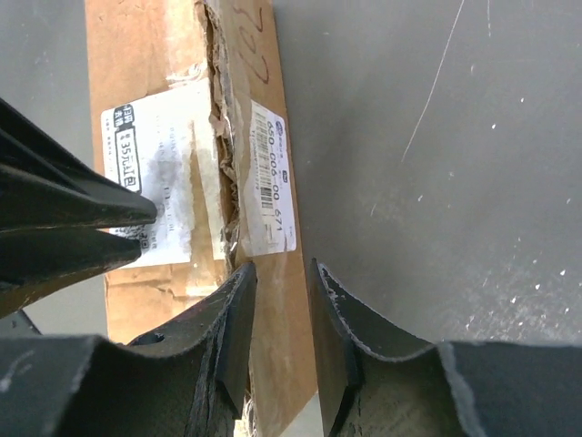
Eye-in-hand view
Q1. how far away is the spot at pixel (158, 97) from the spot at pixel (331, 233)
Give it in inches. Digits only.
A1. 4.3

Q2. closer to camera: the spot at pixel (440, 159) or the spot at pixel (170, 191)?
A2. spot at pixel (170, 191)

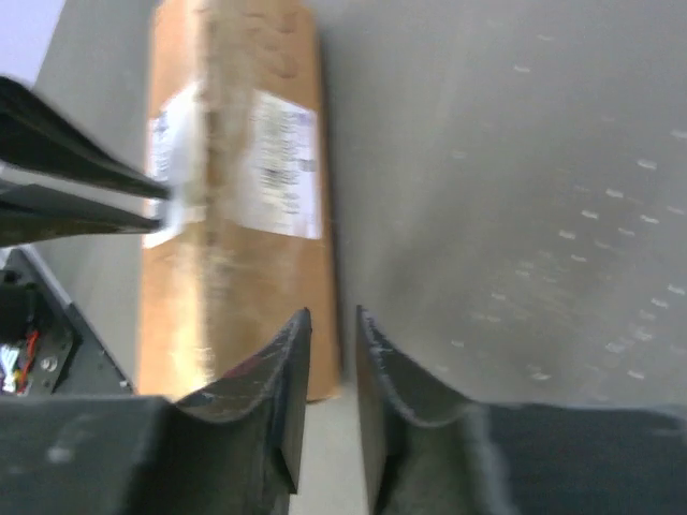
Q3. how far away is the spot at pixel (550, 44) from the spot at pixel (338, 315)
Give it in inches. Digits only.
A3. 6.6

Q4. closer to camera: the spot at pixel (381, 488) or the spot at pixel (418, 132)?
A4. spot at pixel (381, 488)

